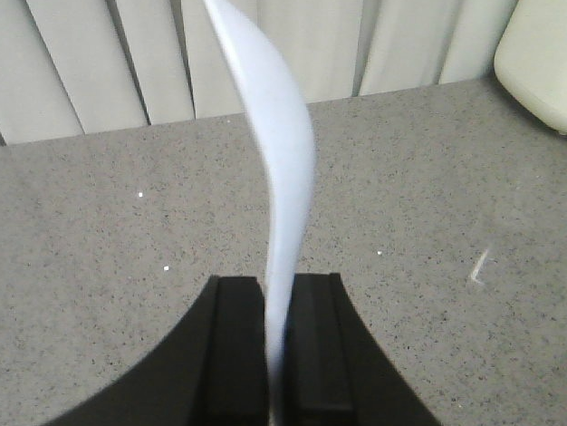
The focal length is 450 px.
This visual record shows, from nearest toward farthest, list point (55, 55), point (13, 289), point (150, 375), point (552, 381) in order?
1. point (150, 375)
2. point (552, 381)
3. point (13, 289)
4. point (55, 55)

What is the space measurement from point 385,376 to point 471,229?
1.464 ft

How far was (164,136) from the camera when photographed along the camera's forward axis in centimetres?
57.6

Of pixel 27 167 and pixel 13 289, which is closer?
pixel 13 289

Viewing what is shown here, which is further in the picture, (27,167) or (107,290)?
(27,167)

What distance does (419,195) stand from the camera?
517 mm

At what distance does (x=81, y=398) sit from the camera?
37.1 cm

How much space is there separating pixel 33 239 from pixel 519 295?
1.594ft

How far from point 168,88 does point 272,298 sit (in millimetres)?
510

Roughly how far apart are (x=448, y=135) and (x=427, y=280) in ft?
0.756

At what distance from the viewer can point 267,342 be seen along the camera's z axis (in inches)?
3.63

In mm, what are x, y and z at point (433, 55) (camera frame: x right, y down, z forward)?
(211, -222, 632)

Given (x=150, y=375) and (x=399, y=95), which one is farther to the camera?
(x=399, y=95)

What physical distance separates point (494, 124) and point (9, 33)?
58.7 cm

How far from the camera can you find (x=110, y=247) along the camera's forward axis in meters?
0.462

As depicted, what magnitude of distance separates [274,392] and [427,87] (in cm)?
64.1

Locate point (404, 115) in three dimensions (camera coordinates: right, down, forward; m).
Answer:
(0.164, -0.133, 0.612)

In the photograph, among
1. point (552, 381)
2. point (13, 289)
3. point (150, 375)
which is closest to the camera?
point (150, 375)

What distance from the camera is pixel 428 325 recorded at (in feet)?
1.356

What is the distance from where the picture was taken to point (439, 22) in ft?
1.948

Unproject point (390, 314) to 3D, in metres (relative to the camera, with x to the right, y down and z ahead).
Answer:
(0.098, 0.093, 0.420)

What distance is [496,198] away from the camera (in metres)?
0.515

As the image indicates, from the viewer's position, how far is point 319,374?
80mm
